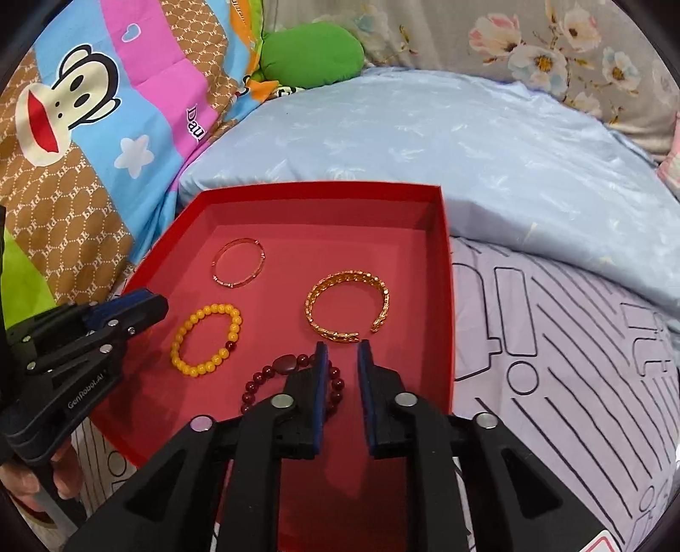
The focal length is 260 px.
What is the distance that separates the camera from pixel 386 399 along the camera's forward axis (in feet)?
0.267

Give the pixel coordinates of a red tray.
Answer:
[443, 263]

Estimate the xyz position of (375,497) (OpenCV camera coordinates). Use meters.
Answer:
(0.018, 0.113, 0.107)

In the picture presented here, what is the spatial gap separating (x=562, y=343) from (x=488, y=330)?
67mm

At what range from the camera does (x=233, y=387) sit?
0.516 ft

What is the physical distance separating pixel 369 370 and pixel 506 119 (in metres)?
0.521

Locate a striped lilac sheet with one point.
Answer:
[552, 340]

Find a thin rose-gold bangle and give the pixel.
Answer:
(238,263)

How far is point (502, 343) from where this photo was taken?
15.1cm

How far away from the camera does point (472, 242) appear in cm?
21.0

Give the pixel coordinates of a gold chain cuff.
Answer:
[346, 306]

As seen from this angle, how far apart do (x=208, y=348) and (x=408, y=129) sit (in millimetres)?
349

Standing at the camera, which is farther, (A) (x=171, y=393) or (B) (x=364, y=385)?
(A) (x=171, y=393)

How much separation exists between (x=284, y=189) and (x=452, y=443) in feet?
0.745

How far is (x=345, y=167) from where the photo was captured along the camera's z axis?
24.6 cm

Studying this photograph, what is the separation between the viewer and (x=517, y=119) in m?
0.354

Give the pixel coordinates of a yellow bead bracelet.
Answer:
(204, 340)

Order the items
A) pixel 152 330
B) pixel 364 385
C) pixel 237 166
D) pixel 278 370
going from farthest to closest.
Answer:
pixel 237 166
pixel 152 330
pixel 278 370
pixel 364 385

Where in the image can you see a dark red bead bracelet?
(272,374)

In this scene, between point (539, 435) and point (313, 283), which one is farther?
point (313, 283)

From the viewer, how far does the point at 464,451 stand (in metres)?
0.063

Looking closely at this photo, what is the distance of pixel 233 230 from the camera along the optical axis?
263 mm

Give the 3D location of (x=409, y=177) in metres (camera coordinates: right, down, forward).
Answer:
(0.065, -0.102, 0.228)
